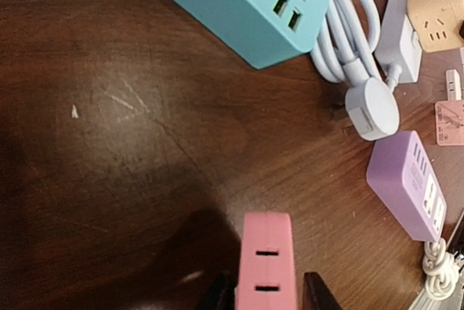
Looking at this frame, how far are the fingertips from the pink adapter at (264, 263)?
1.6 centimeters.
